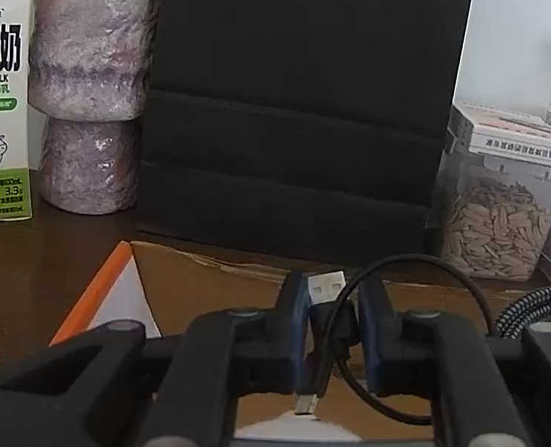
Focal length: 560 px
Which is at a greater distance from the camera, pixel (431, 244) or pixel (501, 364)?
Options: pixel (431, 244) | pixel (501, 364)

pixel (431, 244)

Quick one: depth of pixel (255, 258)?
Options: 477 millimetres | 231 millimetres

477 millimetres

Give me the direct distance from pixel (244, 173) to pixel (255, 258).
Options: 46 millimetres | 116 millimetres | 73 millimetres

73 millimetres

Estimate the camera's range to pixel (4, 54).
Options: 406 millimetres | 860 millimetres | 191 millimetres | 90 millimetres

406 millimetres

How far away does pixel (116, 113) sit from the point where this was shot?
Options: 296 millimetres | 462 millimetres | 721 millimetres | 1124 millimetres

462 millimetres

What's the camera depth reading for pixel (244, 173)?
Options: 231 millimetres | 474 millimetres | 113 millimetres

474 millimetres

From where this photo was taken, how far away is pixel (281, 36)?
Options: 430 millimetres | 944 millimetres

430 millimetres

